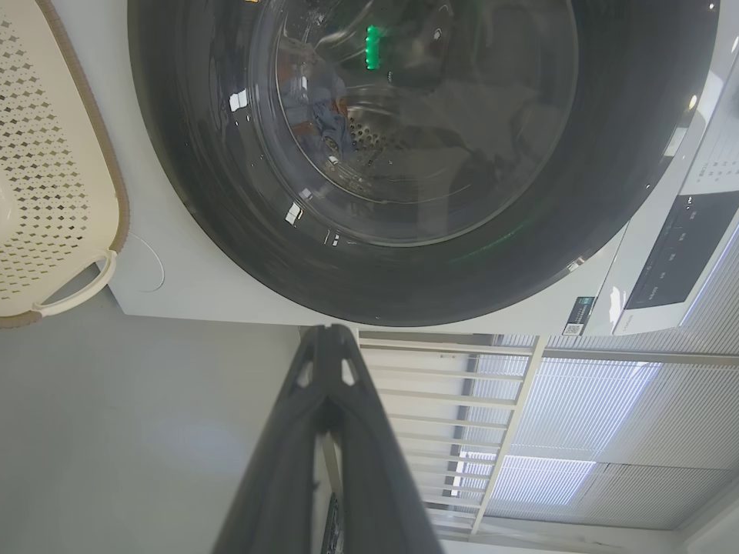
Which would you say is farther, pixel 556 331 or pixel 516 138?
pixel 556 331

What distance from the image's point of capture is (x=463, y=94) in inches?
14.19

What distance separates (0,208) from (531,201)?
1.872 ft

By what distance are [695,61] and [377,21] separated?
249 mm

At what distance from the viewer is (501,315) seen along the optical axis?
480 millimetres

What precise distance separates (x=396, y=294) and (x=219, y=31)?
29.8cm

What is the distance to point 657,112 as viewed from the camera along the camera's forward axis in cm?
30.1

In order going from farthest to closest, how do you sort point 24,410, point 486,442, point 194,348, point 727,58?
point 486,442 → point 194,348 → point 24,410 → point 727,58

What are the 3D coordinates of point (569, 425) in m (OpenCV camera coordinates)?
(0.889, 0.665, 1.756)

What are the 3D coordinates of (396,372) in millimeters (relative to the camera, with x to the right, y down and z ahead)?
(120, 422, 1684)

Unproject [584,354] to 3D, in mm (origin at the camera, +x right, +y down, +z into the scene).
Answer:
(803, 290, 1474)

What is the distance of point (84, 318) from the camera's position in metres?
0.501

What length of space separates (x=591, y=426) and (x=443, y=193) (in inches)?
70.02

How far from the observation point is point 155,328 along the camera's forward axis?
26.18 inches

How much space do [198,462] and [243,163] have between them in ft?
2.481

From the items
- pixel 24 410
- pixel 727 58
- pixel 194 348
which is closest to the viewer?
pixel 727 58

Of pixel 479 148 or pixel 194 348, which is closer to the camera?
pixel 479 148

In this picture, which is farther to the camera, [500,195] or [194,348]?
[194,348]

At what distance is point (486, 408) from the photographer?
67.51 inches

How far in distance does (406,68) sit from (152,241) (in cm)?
36.1

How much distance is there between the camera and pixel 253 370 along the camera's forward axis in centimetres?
115.8

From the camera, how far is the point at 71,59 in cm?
32.3

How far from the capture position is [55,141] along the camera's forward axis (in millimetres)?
362
